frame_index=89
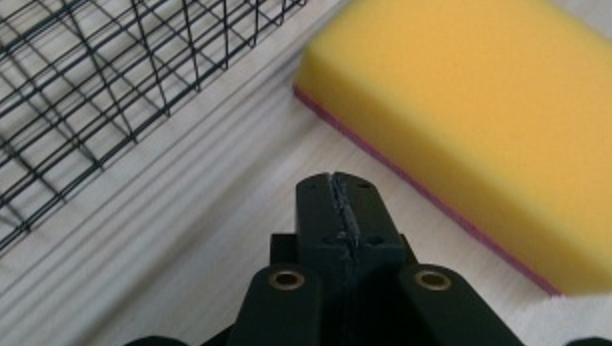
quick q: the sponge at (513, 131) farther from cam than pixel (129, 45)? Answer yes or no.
No.
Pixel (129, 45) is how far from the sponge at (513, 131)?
About 0.127m.
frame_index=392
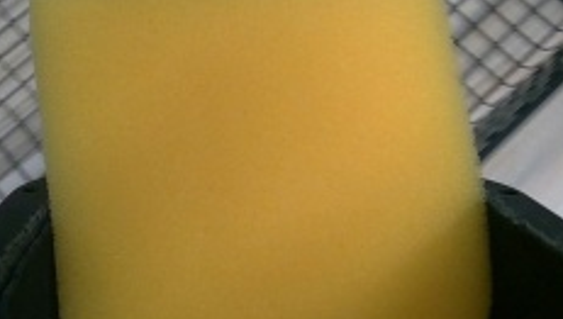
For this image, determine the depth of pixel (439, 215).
About 0.084m.
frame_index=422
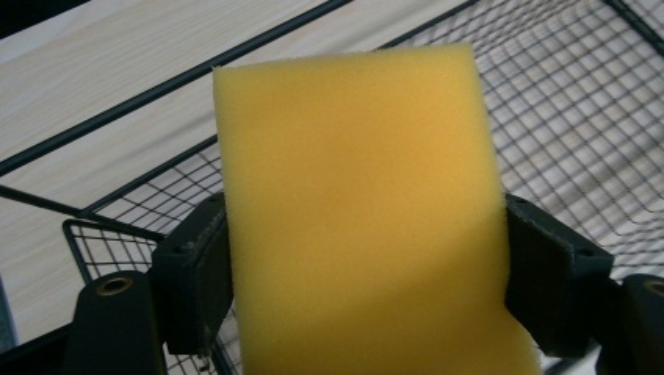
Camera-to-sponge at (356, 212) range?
About 0.078m.
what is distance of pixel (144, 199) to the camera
About 0.226m.
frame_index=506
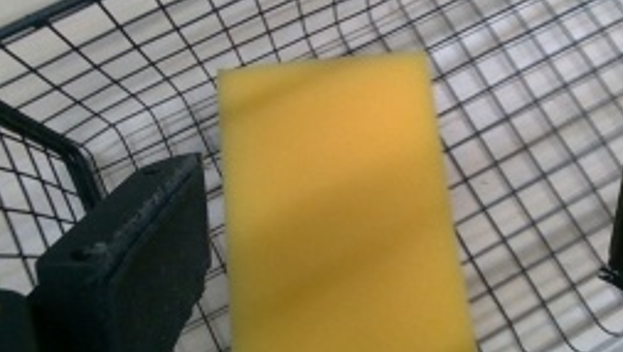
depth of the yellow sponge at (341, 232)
About 0.155m.
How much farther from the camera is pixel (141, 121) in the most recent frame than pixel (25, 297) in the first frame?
0.090m.
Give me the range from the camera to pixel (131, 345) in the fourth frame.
About 0.070m.
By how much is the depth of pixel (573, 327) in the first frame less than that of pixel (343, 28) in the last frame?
0.073m.
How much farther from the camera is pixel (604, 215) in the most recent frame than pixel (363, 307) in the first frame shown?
0.107m.
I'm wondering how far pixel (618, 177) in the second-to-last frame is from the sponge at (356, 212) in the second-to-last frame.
About 0.227m.
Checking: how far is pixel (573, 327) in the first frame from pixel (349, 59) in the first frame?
About 0.110m.
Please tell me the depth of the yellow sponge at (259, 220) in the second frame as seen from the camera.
About 0.078m.
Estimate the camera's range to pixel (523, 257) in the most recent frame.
About 0.187m.
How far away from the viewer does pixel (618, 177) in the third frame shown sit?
About 0.217m.
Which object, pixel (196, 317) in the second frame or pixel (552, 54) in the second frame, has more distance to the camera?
Pixel (552, 54) in the second frame.
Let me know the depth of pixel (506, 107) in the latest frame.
About 0.198m.
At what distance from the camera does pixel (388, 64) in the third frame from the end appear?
About 0.085m.
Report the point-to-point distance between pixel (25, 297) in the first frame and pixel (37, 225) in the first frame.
About 0.021m.
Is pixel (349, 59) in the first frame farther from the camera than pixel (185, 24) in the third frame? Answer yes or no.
No.
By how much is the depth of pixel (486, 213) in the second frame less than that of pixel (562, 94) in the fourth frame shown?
0.108m.
